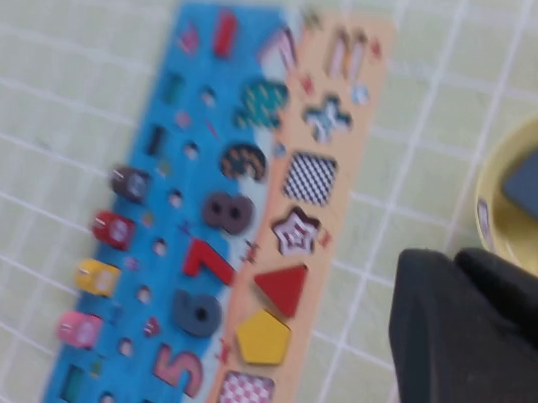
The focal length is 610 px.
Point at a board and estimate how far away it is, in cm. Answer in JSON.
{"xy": [197, 180], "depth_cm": 47.4}
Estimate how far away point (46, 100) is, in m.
0.573
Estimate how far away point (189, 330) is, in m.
0.430
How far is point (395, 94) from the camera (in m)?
0.436
